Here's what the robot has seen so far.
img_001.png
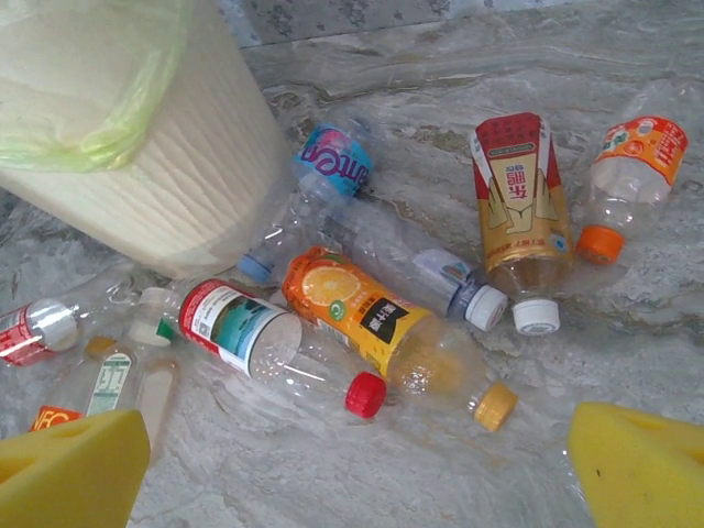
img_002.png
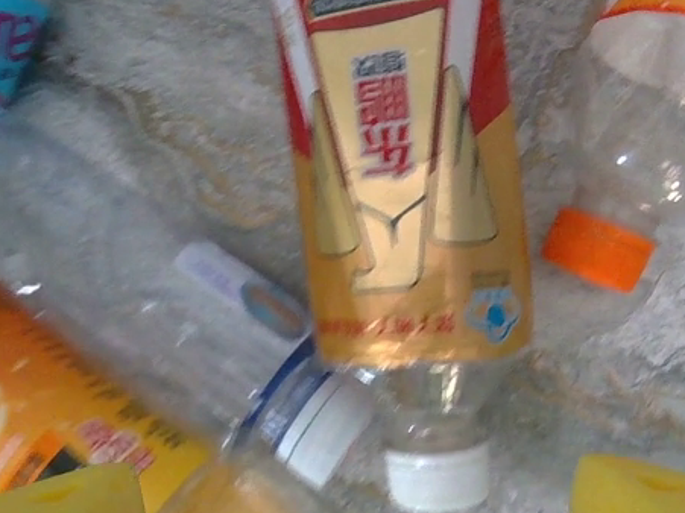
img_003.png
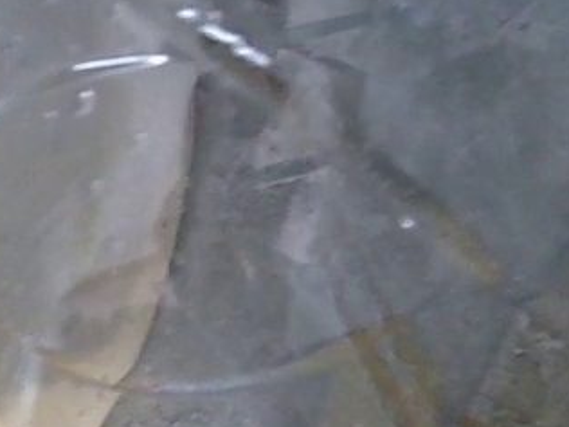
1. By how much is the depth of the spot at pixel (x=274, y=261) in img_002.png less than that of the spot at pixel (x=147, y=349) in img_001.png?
7.0 in
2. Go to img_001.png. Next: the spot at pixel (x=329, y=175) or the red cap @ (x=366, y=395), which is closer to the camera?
the red cap @ (x=366, y=395)
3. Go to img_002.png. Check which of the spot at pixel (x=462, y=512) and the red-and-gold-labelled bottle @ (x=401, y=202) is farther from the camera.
the spot at pixel (x=462, y=512)
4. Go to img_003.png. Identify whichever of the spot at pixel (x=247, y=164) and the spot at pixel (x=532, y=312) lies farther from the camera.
the spot at pixel (x=247, y=164)
